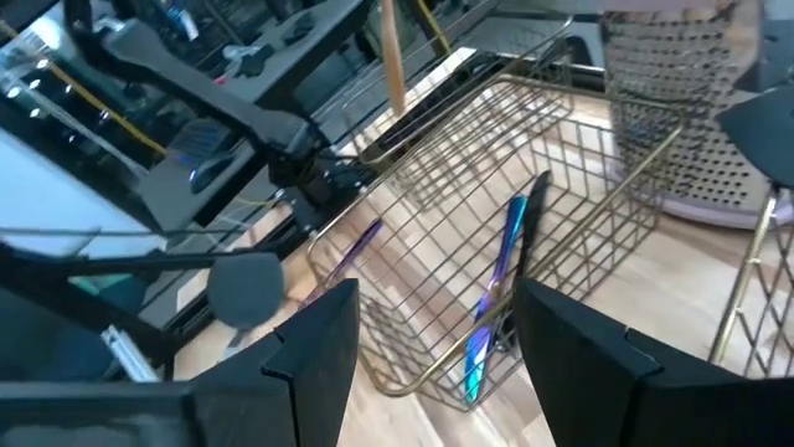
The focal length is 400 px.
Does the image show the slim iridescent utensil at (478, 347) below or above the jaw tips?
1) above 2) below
2
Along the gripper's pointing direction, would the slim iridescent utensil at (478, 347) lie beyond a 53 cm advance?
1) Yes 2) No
2
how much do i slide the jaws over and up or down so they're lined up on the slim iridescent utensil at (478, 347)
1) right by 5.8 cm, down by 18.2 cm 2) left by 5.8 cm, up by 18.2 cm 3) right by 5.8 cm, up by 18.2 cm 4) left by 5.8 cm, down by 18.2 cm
1
